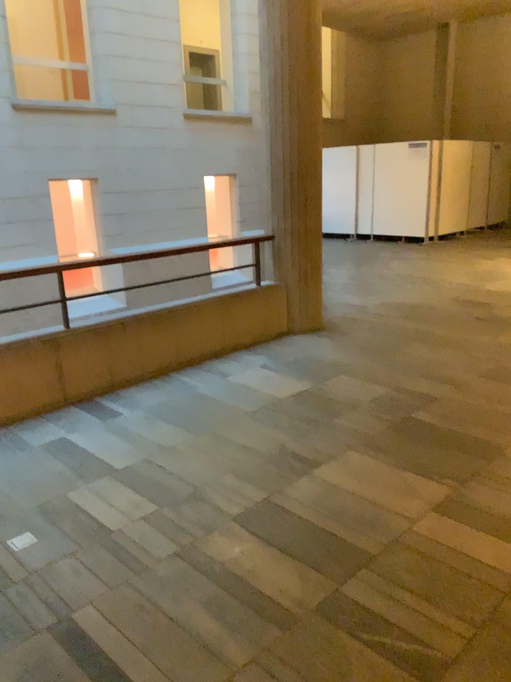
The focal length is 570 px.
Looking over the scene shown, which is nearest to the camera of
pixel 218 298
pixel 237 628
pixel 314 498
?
pixel 237 628

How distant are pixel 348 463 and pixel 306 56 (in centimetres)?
356

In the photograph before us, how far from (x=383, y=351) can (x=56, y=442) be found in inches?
105

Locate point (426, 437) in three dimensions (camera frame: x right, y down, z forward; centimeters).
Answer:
(97, 58, 320)

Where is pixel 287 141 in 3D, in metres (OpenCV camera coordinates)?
(0.29, -1.69, 4.97)

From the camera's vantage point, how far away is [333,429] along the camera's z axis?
3330mm

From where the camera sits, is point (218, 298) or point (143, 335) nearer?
point (143, 335)

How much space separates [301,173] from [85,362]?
2466 millimetres

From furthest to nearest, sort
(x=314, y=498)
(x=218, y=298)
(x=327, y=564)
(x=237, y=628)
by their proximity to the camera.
(x=218, y=298), (x=314, y=498), (x=327, y=564), (x=237, y=628)

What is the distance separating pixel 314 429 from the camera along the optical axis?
11.0 ft

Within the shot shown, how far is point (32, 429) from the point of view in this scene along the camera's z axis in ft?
11.4

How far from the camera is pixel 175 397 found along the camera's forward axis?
388 centimetres

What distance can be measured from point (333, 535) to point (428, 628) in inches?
22.3

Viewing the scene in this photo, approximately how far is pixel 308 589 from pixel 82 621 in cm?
80

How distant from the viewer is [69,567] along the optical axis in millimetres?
2213

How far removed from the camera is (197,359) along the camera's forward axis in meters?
4.59

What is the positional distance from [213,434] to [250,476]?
554 millimetres

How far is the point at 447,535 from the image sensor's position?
2.31m

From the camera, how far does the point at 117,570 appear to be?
2.19 m

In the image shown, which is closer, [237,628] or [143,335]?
[237,628]

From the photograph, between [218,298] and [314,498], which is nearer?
[314,498]

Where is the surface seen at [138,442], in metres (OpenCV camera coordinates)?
(-0.67, 0.62, 3.26)

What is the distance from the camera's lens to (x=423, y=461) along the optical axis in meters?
2.93
